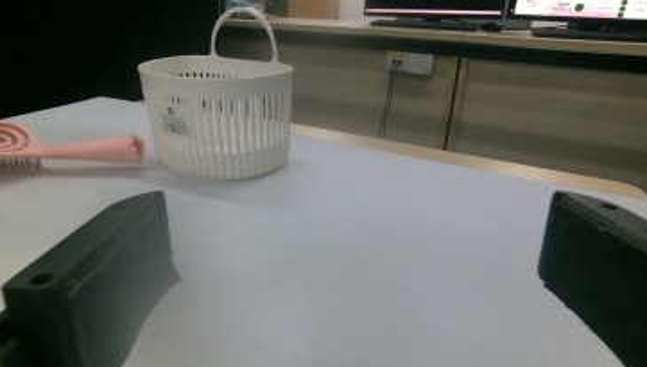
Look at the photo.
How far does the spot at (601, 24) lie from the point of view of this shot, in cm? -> around 144.6 cm
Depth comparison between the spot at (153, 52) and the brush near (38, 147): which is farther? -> the spot at (153, 52)
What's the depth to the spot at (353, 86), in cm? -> around 159.9 cm
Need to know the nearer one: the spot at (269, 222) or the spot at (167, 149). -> the spot at (269, 222)
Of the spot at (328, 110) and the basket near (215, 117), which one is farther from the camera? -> the spot at (328, 110)
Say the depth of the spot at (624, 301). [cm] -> around 7.1 cm
